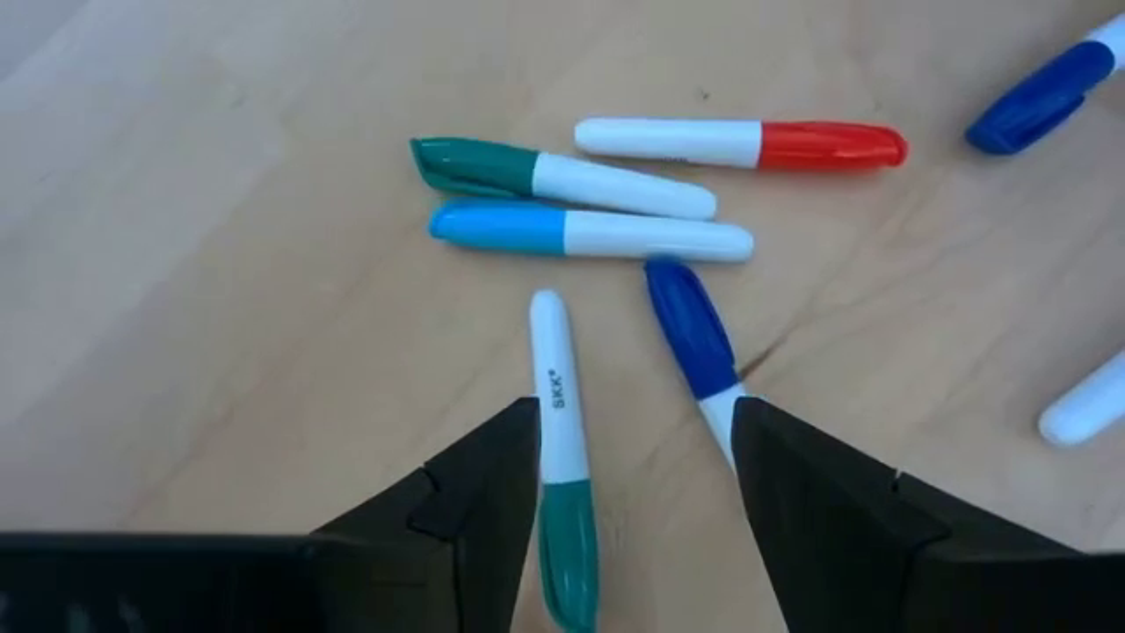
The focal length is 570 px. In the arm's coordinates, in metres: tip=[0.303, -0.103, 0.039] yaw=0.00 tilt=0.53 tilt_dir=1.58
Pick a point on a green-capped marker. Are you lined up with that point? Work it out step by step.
Green-capped marker: pixel (466, 166)
Where the gripper would land: (606, 423)
Error right in the picture ≈ -0.039 m
Error up in the picture ≈ 0.071 m
Picture right, in the arm's axes = (cos(yaw), sin(yaw)) = (cos(0.00), sin(0.00)) = (1.000, 0.000)
Picture up, in the arm's axes = (-sin(yaw), cos(yaw)) = (0.000, 1.000)
Move = error right · picture right + error up · picture up = -0.039 · (1.000, 0.000) + 0.071 · (0.000, 1.000) = (-0.039, 0.071) m
Goal = tip + move = (0.303, -0.103) + (-0.039, 0.071) = (0.264, -0.032) m
Length of the move = √((-0.039)² + 0.071²) = 0.081 m
Lined up (within 0.02 m)? 0.081 ≥ 0.02, so no
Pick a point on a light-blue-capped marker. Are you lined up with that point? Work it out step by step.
Light-blue-capped marker: pixel (479, 222)
Where the gripper would land: (606, 423)
Error right in the picture ≈ -0.035 m
Error up in the picture ≈ 0.054 m
Picture right, in the arm's axes = (cos(yaw), sin(yaw)) = (cos(0.00), sin(0.00)) = (1.000, 0.000)
Picture up, in the arm's axes = (-sin(yaw), cos(yaw)) = (0.000, 1.000)
Move = error right · picture right + error up · picture up = -0.035 · (1.000, 0.000) + 0.054 · (0.000, 1.000) = (-0.035, 0.054) m
Goal = tip + move = (0.303, -0.103) + (-0.035, 0.054) = (0.268, -0.049) m
Length of the move = √((-0.035)² + 0.054²) = 0.064 m
Lined up (within 0.02 m)? 0.064 ≥ 0.02, so no
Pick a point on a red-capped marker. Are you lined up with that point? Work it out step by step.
Red-capped marker: pixel (821, 146)
Where the gripper would land: (606, 423)
Error right in the picture ≈ 0.058 m
Error up in the picture ≈ 0.073 m
Picture right, in the arm's axes = (cos(yaw), sin(yaw)) = (cos(0.00), sin(0.00)) = (1.000, 0.000)
Picture up, in the arm's axes = (-sin(yaw), cos(yaw)) = (0.000, 1.000)
Move = error right · picture right + error up · picture up = 0.058 · (1.000, 0.000) + 0.073 · (0.000, 1.000) = (0.058, 0.073) m
Goal = tip + move = (0.303, -0.103) + (0.058, 0.073) = (0.361, -0.030) m
Length of the move = √(0.058² + 0.073²) = 0.093 m
Lined up (within 0.02 m)? 0.093 ≥ 0.02, so no
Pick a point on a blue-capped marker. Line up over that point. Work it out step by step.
Blue-capped marker: pixel (1045, 97)
Where the gripper would land: (606, 423)
Error right in the picture ≈ 0.117 m
Error up in the picture ≈ 0.085 m
Picture right, in the arm's axes = (cos(yaw), sin(yaw)) = (cos(0.00), sin(0.00)) = (1.000, 0.000)
Picture up, in the arm's axes = (-sin(yaw), cos(yaw)) = (0.000, 1.000)
Move = error right · picture right + error up · picture up = 0.117 · (1.000, 0.000) + 0.085 · (0.000, 1.000) = (0.117, 0.085) m
Goal = tip + move = (0.303, -0.103) + (0.117, 0.085) = (0.420, -0.018) m
Length of the move = √(0.117² + 0.085²) = 0.145 m
Lined up already (within 0.02 m)? 0.145 ≥ 0.02, so no
